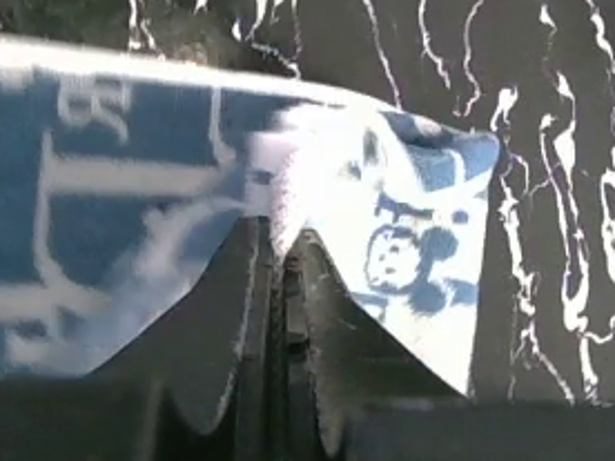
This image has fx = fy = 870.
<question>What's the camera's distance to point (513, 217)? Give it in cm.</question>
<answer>38.3</answer>
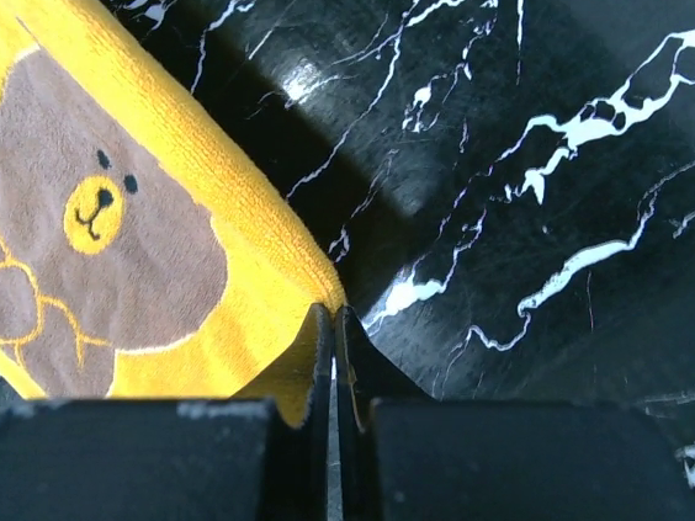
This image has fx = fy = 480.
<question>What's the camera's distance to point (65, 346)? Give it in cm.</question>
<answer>26.6</answer>
